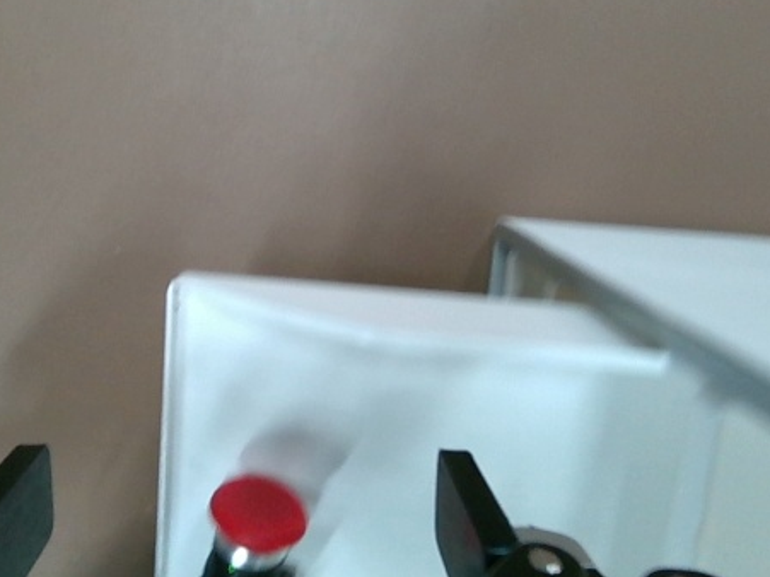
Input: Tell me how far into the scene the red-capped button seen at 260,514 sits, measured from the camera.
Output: 256 mm
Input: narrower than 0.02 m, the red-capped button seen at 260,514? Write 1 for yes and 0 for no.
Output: 0
